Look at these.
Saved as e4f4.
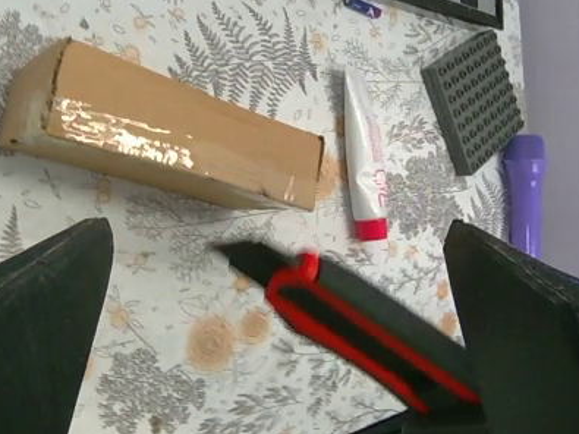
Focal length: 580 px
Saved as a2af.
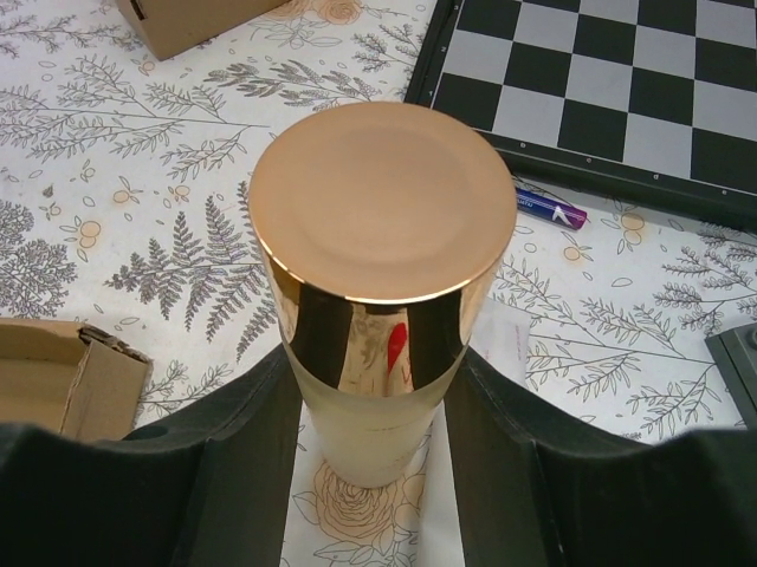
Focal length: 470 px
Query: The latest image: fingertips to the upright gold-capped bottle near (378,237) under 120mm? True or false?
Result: true
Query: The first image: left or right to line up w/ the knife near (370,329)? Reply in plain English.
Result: Relative to the end effector, the knife near (370,329) falls on the right.
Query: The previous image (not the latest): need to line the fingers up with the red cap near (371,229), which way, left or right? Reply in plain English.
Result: With respect to the fingers, the red cap near (371,229) is located on the right.
